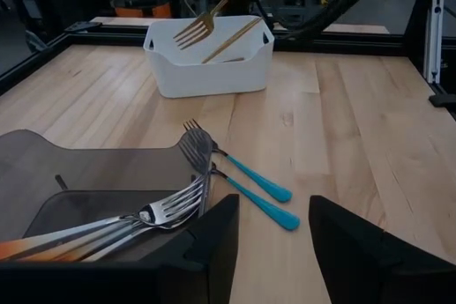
Operator: For alignment with the gold fork at (x=198, y=30), would you move the gripper left or right?
Robot: Left.
Operator: The blue handle at (x=274, y=189) closer than 0.1 meters to the fingertips? Answer yes or no.
Robot: No.
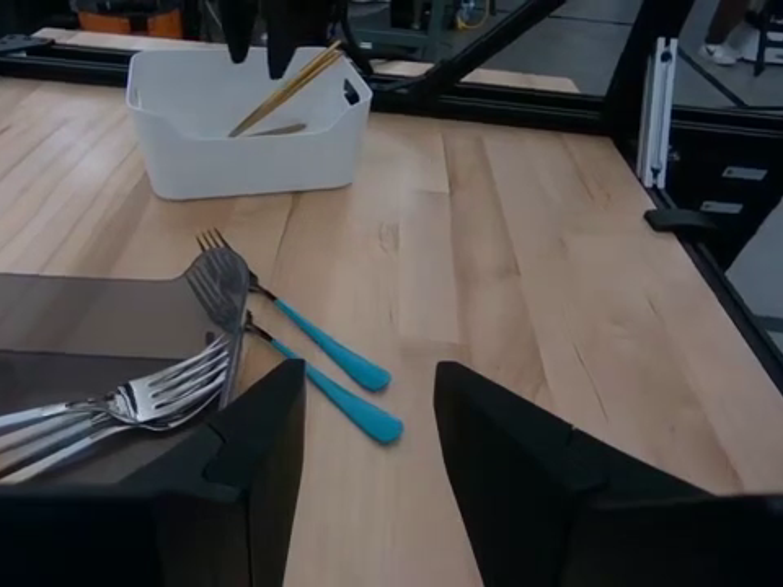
Operator: The smaller dark fork at (x=364, y=372) closer than 0.5 meters to the fingertips? Answer yes or no.
Robot: Yes.
